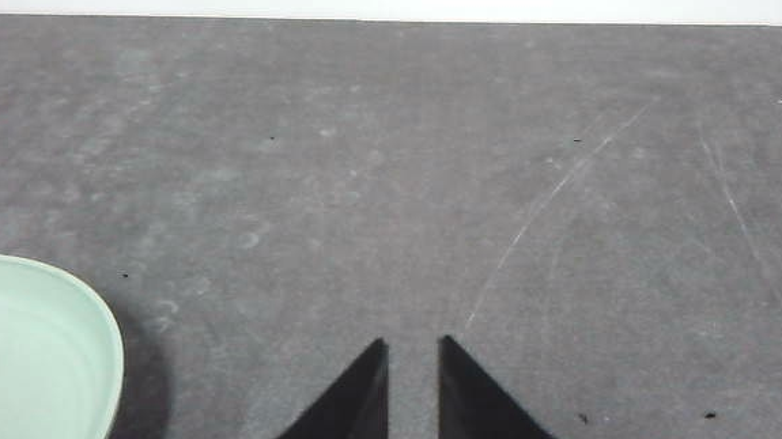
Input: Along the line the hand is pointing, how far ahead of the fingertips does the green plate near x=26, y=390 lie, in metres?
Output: 0.105
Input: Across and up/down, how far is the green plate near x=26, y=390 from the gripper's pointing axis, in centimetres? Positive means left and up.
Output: (15.9, -8.8)
